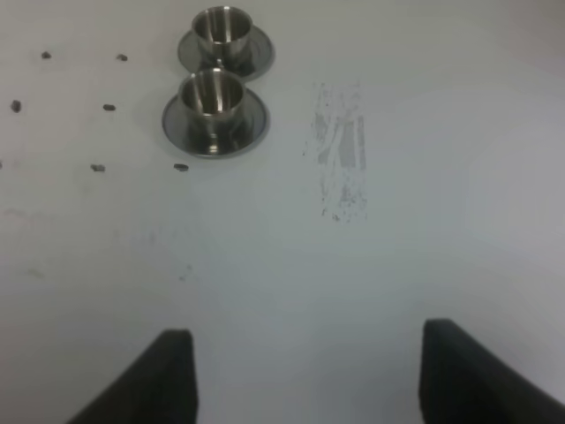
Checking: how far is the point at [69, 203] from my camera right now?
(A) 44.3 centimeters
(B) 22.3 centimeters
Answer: (A)
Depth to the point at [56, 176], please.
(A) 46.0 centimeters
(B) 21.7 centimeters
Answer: (A)
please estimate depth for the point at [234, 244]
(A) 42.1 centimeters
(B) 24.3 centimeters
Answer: (A)
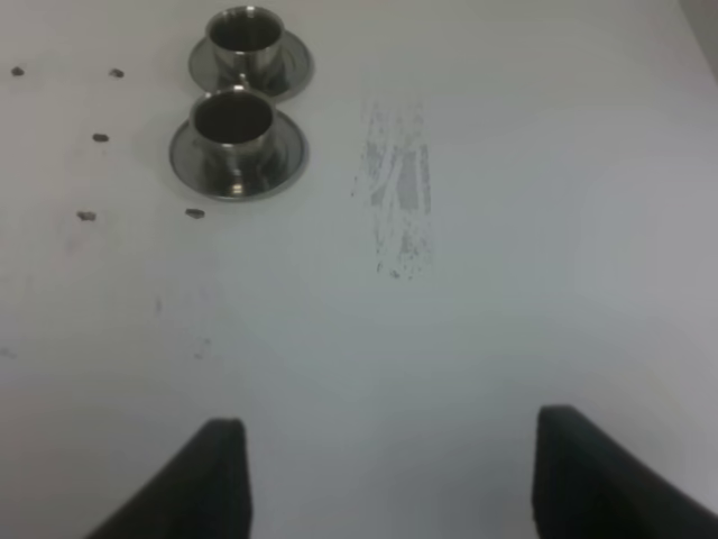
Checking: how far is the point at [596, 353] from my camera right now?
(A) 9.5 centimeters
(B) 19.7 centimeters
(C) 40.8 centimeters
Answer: (C)
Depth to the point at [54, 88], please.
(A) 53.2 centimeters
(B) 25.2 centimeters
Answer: (A)
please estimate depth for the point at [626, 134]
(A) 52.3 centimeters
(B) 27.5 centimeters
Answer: (A)
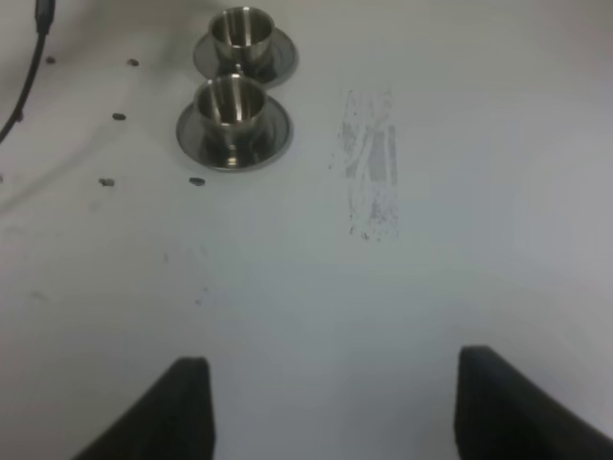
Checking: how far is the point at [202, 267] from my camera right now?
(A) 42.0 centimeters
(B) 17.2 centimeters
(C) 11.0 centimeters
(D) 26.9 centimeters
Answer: (A)
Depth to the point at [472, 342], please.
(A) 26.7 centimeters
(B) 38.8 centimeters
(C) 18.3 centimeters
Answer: (B)
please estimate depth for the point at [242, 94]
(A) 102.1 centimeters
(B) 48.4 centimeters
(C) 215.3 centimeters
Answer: (B)
